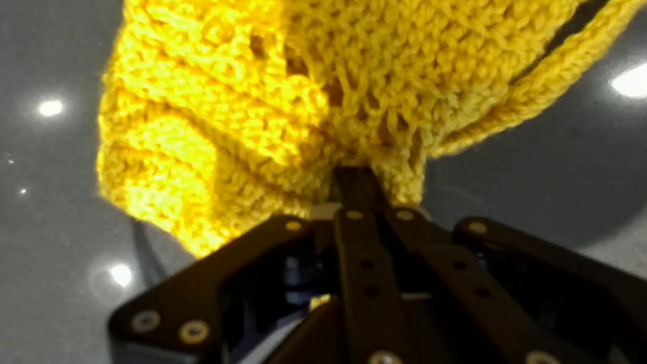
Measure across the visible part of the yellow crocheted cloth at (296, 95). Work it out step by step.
Physical size ≈ 17.0 cm
Endpoints: (104, 95), (559, 95)
Size in pixels = 559 - 104 = 455 px
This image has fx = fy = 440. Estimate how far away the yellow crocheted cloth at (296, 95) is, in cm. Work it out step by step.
Distance from the camera = focal length × physical size / size in pixels = 440 × 17.0 / 455 = 16.4 cm
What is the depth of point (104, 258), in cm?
23.6
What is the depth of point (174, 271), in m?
0.227
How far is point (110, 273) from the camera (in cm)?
23.7
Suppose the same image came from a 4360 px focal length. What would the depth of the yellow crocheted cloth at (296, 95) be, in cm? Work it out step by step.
Distance from the camera = focal length × physical size / size in pixels = 4360 × 17.0 / 455 = 162.9 cm
